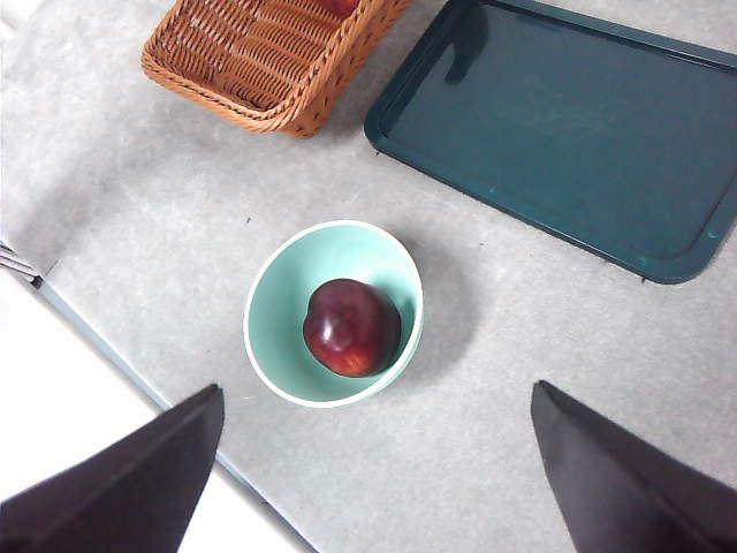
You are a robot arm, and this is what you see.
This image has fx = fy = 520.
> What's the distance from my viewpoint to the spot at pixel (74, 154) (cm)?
about 54.1 centimetres
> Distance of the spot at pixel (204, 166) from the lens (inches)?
about 18.7 inches
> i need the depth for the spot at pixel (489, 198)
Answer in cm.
about 36.6 centimetres
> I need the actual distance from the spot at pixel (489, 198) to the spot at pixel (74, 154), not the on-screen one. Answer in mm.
about 436 millimetres
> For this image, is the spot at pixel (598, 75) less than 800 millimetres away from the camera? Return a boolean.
true
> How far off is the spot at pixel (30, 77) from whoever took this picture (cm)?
about 61.7 centimetres
